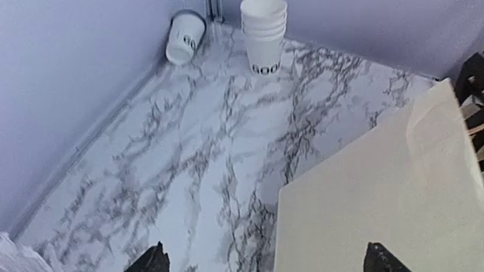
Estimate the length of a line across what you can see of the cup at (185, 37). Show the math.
Physical size ≈ 7.4 cm
Endpoints: (169, 34), (200, 41)
Size in pixels = √((200 − 169)² + (41 − 34)²) = 32 px
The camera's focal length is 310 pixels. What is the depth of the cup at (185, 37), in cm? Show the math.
Depth = focal length × physical size ÷ size in pixels = 310 × 7.4 ÷ 32 = 71.7 cm
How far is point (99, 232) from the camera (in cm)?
43.1
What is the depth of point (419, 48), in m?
0.70
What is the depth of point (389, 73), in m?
0.67
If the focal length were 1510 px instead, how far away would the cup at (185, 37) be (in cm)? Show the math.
Depth = focal length × physical size ÷ size in pixels = 1510 × 7.4 ÷ 32 = 349.2 cm
